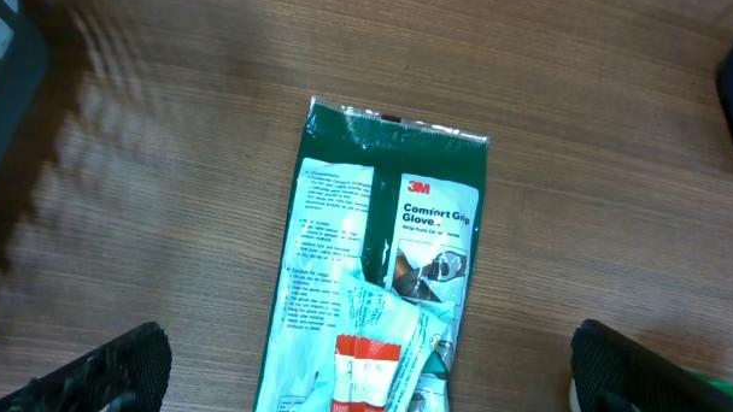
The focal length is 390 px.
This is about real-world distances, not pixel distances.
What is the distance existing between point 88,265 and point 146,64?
0.474ft

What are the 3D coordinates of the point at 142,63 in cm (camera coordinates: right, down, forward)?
(-16.0, -10.2, 28.1)

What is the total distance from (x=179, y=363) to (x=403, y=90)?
247 millimetres

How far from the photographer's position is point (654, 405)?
66mm

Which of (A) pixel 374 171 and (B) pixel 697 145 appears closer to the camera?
(A) pixel 374 171

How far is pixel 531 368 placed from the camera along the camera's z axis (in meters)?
0.279

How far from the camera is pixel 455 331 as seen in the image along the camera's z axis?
0.261 metres

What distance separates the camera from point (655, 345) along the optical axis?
11.54 inches

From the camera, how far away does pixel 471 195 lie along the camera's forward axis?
0.283 m

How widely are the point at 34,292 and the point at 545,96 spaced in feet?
1.283

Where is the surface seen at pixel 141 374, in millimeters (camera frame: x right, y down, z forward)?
(-48, 36, 84)

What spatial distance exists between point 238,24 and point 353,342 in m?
0.244

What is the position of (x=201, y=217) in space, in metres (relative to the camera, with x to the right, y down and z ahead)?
(-0.112, 0.008, 0.269)

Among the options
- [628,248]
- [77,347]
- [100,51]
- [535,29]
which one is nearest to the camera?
[77,347]

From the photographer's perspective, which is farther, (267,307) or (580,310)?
(580,310)

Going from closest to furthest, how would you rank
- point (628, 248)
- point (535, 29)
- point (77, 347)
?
point (77, 347) < point (628, 248) < point (535, 29)

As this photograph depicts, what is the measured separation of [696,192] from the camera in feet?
1.049

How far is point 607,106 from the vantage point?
323mm

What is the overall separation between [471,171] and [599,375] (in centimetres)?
22.1

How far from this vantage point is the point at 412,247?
10.53 inches

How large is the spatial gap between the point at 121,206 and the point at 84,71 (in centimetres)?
10.1

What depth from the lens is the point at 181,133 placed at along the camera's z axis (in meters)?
0.276

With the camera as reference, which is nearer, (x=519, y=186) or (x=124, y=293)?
(x=124, y=293)
